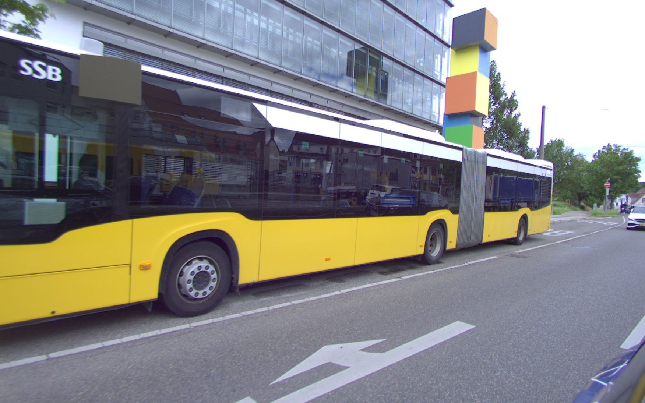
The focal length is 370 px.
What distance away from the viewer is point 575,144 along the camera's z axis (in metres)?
73.4

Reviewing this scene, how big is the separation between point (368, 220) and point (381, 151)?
129cm

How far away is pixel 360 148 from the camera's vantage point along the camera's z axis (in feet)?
21.2

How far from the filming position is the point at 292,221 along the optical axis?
5.49m

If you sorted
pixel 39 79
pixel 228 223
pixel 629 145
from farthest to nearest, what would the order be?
1. pixel 629 145
2. pixel 228 223
3. pixel 39 79

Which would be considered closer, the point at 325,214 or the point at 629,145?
the point at 325,214

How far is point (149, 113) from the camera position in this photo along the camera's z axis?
395 cm

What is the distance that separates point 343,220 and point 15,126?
4.49 m

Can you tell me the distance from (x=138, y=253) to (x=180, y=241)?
482mm

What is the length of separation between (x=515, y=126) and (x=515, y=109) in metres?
3.10

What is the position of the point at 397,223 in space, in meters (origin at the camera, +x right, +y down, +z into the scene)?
(1.50, 0.42, 7.42)

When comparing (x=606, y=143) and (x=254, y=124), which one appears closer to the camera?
(x=254, y=124)

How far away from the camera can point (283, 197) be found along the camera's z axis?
333 inches

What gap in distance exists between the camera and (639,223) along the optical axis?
22.1 metres

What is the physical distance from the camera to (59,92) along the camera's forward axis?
3363mm

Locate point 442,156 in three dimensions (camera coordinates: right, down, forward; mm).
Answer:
(2771, -988, 8543)

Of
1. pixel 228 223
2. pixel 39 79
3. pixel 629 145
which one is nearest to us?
pixel 39 79

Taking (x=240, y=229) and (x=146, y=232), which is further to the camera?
(x=240, y=229)

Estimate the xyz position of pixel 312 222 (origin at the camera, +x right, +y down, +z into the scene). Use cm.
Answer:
(-17, 32, 577)

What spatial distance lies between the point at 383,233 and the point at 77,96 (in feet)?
17.6

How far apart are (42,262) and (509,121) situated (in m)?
38.9

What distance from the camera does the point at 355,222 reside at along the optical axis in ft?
21.3

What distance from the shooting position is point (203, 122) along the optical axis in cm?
435
